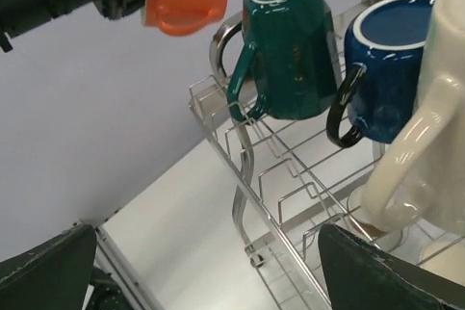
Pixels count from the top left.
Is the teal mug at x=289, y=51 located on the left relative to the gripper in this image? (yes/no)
No.
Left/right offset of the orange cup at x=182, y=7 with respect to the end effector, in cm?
Left by 3.4 centimetres.
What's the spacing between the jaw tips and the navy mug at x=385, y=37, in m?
Approximately 0.209 metres.
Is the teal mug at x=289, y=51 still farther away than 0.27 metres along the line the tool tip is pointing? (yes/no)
No.
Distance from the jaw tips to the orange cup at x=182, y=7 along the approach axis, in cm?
Approximately 36.3 centimetres.
